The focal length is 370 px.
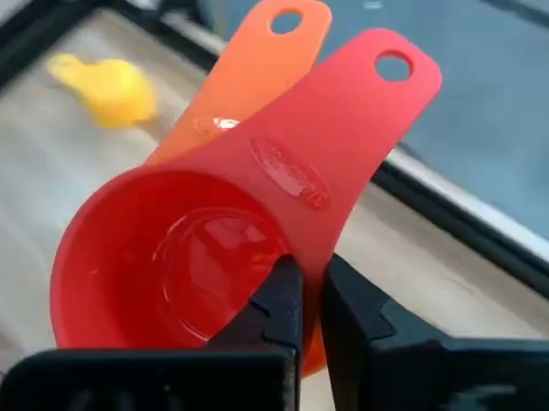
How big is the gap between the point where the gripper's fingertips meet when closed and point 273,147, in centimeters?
3.7

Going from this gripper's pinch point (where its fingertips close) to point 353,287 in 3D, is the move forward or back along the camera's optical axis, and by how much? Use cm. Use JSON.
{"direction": "back", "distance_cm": 2.7}

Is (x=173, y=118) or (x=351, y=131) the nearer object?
(x=351, y=131)

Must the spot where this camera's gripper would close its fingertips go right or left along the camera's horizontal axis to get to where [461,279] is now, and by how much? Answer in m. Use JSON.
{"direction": "right", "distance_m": 0.143}

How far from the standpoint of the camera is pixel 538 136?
1248 millimetres

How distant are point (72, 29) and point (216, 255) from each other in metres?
0.48

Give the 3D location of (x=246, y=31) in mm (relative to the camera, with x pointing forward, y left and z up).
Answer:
(151, 11, 71)

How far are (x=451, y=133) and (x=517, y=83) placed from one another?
331 mm

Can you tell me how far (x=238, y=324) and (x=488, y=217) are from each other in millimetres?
303

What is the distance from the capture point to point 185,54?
432mm

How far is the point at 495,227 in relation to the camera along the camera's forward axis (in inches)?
11.81

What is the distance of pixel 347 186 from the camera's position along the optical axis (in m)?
0.11

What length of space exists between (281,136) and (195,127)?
39 millimetres

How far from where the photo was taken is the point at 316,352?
9.8cm

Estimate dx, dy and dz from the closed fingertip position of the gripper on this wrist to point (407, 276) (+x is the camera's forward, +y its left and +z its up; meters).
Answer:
(0.202, -0.101, -0.041)

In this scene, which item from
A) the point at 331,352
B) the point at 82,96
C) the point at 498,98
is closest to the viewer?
the point at 331,352

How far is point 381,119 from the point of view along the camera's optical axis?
116mm

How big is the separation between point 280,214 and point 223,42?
1.212ft

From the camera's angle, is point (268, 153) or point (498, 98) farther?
point (498, 98)

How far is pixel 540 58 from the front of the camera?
4.466 feet

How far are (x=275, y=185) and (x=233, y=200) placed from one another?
0.02 meters

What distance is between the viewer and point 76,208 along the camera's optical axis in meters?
0.38

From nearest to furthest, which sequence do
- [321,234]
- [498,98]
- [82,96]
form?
[321,234] → [82,96] → [498,98]

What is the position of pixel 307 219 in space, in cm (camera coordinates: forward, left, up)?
(10.3, -0.9, -0.4)

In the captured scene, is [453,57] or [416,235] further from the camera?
[453,57]

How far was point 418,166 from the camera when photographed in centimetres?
33.2

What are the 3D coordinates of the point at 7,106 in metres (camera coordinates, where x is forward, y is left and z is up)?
(0.442, 0.321, 0.119)
